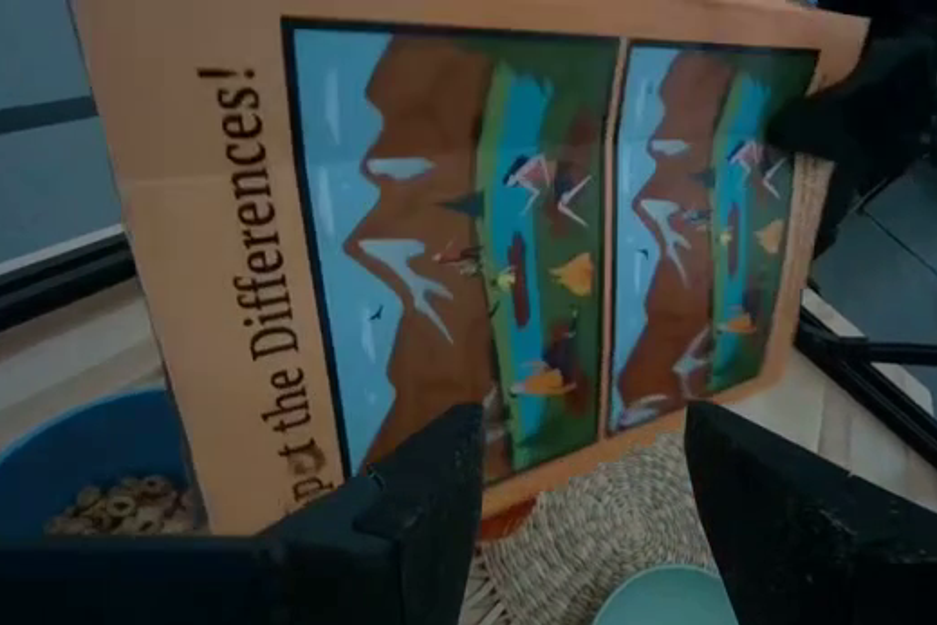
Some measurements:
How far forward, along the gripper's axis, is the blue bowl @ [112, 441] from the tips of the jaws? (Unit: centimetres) 13.1
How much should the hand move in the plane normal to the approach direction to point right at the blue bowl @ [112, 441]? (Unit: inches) left: 8.1; down: 3.2
